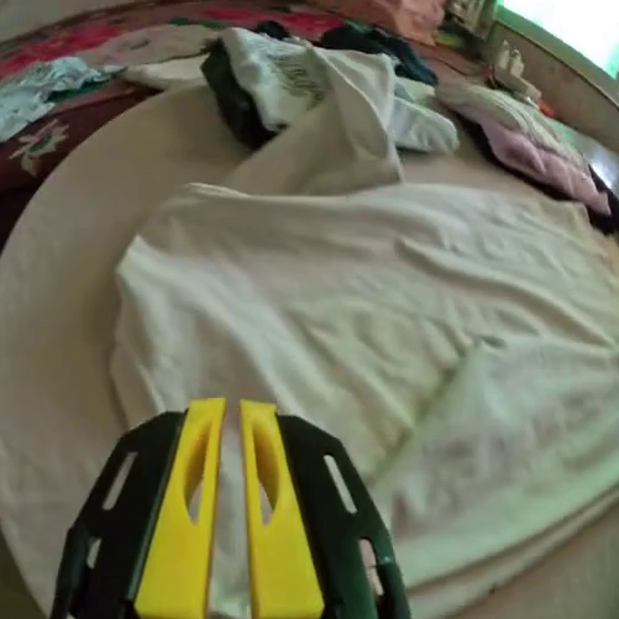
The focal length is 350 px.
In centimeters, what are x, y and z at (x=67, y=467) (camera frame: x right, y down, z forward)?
(-16.6, 10.2, 18.0)

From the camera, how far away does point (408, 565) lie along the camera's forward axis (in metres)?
0.18

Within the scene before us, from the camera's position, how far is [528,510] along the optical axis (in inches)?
8.94

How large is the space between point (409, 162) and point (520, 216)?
17.6 centimetres

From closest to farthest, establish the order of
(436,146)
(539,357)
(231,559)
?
(231,559) < (539,357) < (436,146)

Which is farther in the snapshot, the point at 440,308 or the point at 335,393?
the point at 440,308

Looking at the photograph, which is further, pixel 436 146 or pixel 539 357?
pixel 436 146

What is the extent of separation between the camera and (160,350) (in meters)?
0.22

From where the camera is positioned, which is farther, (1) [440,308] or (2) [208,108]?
(2) [208,108]

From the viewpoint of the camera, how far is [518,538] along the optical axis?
209mm

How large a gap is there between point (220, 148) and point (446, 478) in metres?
0.41

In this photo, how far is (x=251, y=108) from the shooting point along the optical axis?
1.185 feet

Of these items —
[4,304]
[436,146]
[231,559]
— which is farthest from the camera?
[436,146]

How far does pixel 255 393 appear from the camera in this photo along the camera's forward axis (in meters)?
0.23

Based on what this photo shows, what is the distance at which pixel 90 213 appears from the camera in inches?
12.43

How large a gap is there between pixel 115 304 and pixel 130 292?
3.9cm

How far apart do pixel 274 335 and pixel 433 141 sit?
37.2 cm

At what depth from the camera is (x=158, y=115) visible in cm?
44.0

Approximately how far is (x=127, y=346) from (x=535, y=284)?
0.44m

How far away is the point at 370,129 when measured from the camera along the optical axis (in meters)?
0.35

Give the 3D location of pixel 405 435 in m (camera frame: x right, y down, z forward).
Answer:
(0.075, 0.089, 0.244)

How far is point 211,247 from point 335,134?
20.4 cm

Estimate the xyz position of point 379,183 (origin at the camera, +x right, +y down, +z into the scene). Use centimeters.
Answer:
(7.3, -12.9, 35.0)
